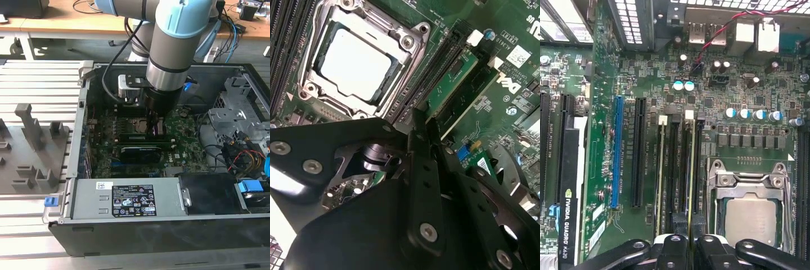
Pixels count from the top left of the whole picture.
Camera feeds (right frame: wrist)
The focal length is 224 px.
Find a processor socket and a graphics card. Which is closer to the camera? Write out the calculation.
Processor socket: pixel (750, 220), depth ≈ 18.6 cm
Graphics card: pixel (571, 214), depth ≈ 11.7 cm
Compare the depths: 11.7 < 18.6
Closer to the camera: graphics card
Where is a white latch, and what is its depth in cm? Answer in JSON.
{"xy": [689, 114], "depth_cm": 17.5}
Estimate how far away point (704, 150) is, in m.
0.193
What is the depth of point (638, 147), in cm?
18.3
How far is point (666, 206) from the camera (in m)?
0.186
